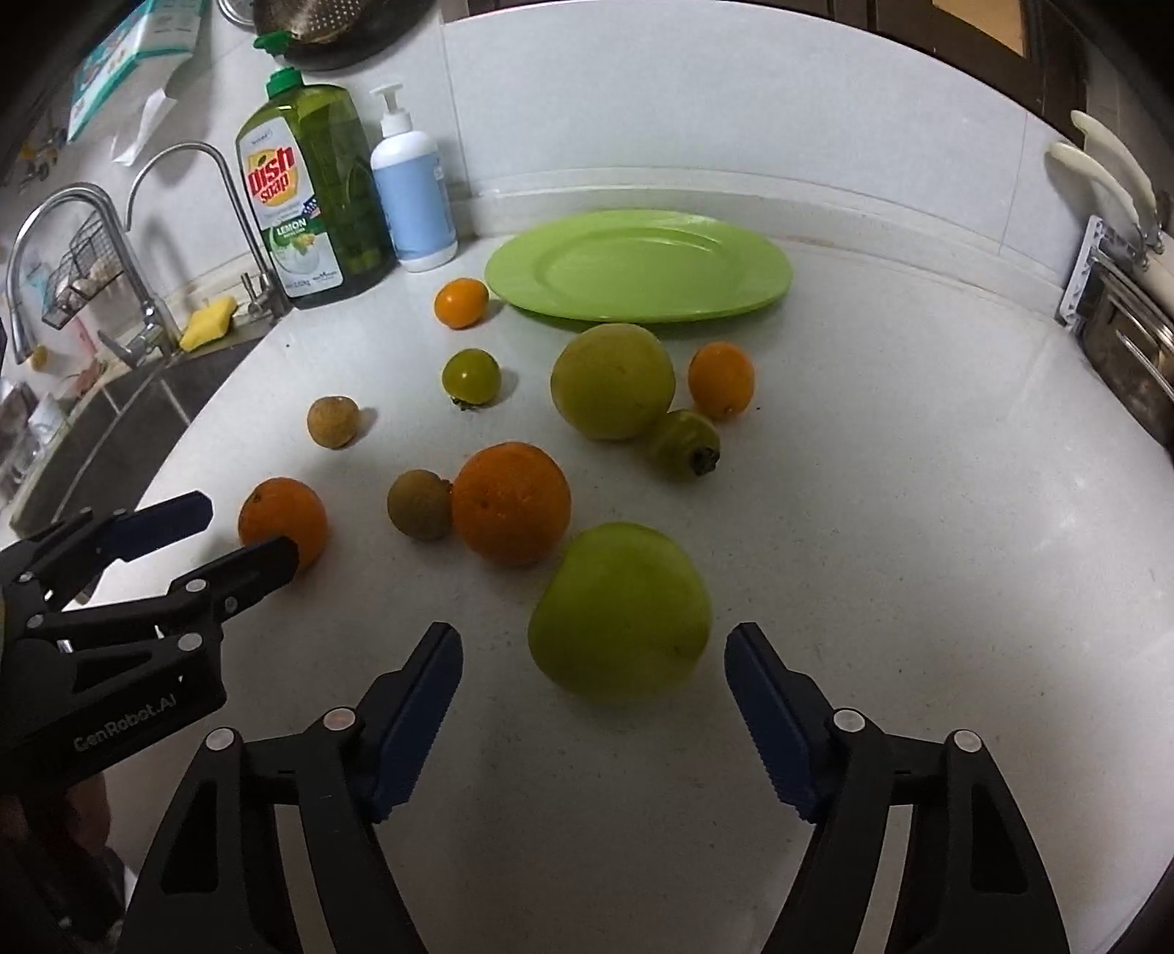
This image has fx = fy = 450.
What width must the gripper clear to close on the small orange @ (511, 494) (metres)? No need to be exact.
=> 0.04 metres
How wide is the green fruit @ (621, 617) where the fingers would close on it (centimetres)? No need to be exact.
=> 4 centimetres
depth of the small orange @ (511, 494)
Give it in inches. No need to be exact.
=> 5 inches
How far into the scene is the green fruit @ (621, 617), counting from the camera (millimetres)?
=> 101 millimetres
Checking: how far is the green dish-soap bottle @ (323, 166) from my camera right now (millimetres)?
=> 243 millimetres
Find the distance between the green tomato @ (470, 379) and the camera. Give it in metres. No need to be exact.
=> 0.20 metres
